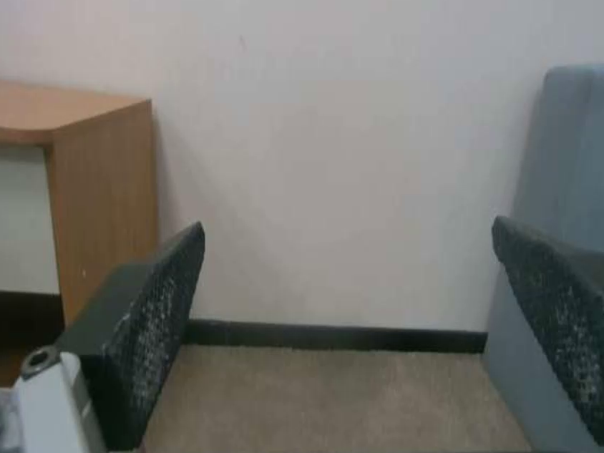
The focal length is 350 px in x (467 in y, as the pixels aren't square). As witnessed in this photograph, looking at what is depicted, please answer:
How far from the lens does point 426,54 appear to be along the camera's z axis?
71.4 cm

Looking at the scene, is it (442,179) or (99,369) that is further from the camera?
(442,179)

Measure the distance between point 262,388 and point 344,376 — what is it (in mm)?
193

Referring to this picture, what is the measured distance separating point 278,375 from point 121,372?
2.516 ft

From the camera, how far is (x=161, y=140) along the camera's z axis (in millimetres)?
732

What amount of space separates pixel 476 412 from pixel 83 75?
38.99 inches

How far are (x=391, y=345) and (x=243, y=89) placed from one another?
59.3 centimetres

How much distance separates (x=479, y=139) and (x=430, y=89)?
0.150 meters

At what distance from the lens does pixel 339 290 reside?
2.784ft

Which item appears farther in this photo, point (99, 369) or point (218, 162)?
point (218, 162)

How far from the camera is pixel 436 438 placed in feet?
2.339

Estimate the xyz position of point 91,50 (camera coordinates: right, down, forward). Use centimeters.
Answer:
(-40.3, -25.4, 68.1)

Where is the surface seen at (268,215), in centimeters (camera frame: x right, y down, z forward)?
(-7.5, -1.8, 78.9)

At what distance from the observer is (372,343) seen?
2.919ft

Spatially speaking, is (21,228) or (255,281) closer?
(21,228)

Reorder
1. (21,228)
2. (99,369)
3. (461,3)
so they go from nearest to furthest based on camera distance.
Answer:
(99,369) < (21,228) < (461,3)

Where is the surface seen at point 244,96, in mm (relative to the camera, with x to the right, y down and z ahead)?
(-117, -201, 719)

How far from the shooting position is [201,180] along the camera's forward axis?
75.9 centimetres

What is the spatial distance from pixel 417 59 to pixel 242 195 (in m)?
0.432

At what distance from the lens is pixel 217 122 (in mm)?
729

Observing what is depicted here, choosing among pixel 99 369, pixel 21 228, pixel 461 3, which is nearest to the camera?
pixel 99 369

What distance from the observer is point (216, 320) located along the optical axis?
0.847m

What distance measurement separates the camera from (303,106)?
0.730m
